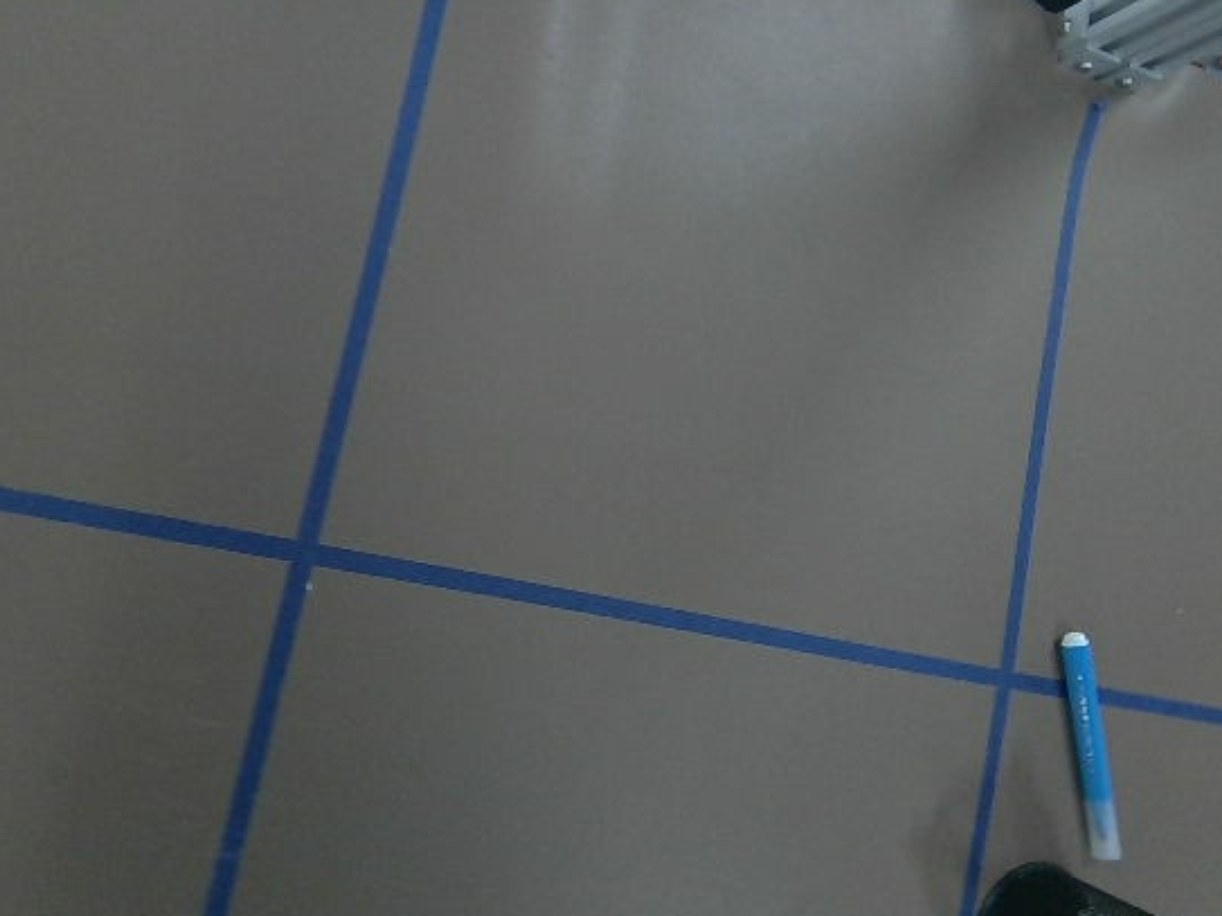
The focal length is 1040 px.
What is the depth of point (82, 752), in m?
0.450
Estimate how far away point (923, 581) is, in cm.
59.3
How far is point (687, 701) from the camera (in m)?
0.543
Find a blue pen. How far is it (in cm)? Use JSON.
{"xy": [1094, 775], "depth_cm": 61.3}
